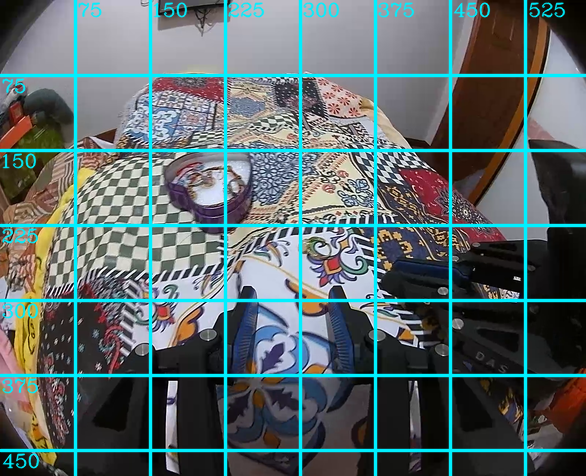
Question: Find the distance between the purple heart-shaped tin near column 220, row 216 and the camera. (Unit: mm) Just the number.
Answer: 202

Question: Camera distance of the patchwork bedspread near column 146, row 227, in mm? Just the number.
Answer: 197

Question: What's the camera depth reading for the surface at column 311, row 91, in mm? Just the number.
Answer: 610

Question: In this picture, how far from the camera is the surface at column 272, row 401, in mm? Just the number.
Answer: 85

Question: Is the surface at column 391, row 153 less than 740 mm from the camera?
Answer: Yes

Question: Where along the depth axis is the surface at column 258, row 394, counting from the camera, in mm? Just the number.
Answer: 88

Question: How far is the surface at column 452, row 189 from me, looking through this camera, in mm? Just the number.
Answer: 328

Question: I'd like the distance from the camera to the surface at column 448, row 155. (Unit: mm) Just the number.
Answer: 1595

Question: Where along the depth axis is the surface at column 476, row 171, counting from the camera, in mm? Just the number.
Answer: 1333

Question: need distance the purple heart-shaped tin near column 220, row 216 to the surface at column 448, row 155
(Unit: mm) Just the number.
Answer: 2144

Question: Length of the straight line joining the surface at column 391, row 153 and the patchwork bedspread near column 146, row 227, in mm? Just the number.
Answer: 369

